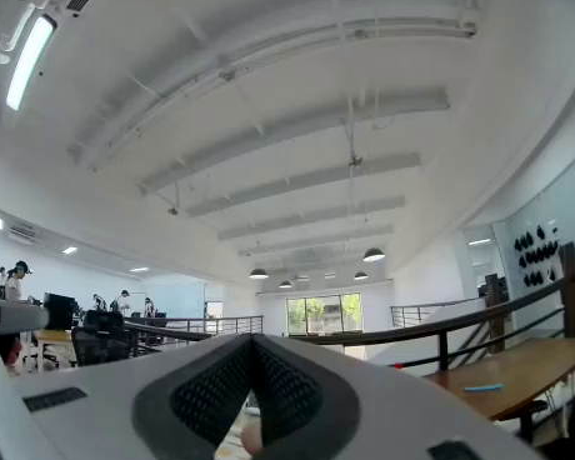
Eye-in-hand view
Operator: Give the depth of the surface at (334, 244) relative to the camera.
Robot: 6.307 m
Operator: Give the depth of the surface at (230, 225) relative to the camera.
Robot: 5.426 m
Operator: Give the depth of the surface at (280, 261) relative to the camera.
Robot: 6.861 m
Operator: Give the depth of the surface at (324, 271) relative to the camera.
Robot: 6.797 m
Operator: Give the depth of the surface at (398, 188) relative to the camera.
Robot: 4.298 m
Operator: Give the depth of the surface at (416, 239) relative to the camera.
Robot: 4.568 m
